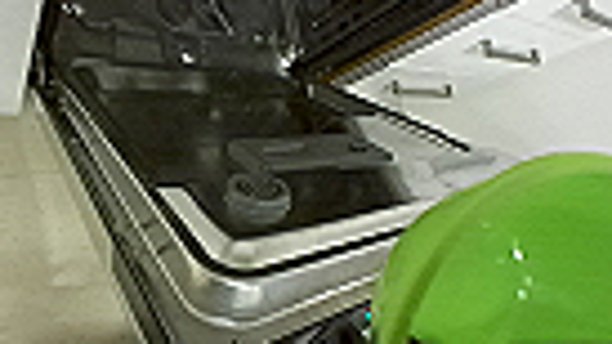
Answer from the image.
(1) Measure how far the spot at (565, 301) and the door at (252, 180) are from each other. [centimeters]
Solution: About 21.7 cm
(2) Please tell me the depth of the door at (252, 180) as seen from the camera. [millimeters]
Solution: About 322 mm
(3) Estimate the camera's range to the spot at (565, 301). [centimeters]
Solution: About 17.4 cm
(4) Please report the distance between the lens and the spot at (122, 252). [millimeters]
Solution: About 309 mm
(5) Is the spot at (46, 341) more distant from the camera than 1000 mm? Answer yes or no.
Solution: No
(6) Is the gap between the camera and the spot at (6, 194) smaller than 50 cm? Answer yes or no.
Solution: No
